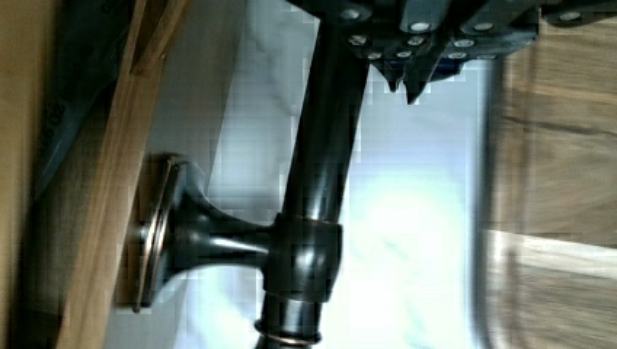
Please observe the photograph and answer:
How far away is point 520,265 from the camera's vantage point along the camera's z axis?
226 millimetres

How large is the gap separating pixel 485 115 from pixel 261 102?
12.0 centimetres

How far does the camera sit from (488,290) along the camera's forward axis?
228mm

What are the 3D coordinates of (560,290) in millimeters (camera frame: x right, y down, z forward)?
(123, 61, 226)

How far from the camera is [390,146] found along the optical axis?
238 mm

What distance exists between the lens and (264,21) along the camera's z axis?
0.241 m

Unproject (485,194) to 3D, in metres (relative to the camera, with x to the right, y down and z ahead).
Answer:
(0.089, 0.013, 0.235)

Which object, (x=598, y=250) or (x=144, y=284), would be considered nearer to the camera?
(x=144, y=284)

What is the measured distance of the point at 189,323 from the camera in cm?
22.7

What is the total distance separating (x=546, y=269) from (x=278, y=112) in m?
0.158

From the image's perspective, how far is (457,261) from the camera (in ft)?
0.770

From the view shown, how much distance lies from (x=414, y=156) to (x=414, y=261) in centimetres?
5.5

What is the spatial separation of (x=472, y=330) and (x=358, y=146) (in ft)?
0.366

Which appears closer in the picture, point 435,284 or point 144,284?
point 144,284

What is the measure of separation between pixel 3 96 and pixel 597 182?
252mm

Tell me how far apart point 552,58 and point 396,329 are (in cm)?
16.1

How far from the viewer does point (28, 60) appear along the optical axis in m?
0.107

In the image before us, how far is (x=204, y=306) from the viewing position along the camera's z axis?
0.228 meters

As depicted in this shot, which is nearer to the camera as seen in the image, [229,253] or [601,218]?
[229,253]

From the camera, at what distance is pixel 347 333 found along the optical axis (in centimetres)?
23.0

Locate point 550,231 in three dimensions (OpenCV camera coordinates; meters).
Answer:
(0.119, 0.031, 0.228)
